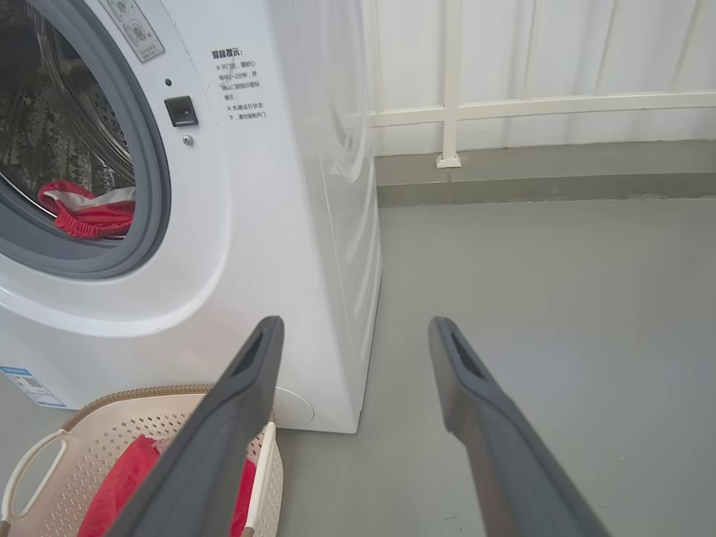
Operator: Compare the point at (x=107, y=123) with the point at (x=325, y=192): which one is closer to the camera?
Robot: the point at (x=325, y=192)
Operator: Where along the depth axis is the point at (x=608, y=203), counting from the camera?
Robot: ~100.7 centimetres
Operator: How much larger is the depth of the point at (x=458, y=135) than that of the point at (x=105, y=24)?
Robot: ~91.4 centimetres
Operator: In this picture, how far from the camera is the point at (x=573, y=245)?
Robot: ~85.5 centimetres
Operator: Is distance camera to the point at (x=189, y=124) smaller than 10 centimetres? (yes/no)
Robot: no
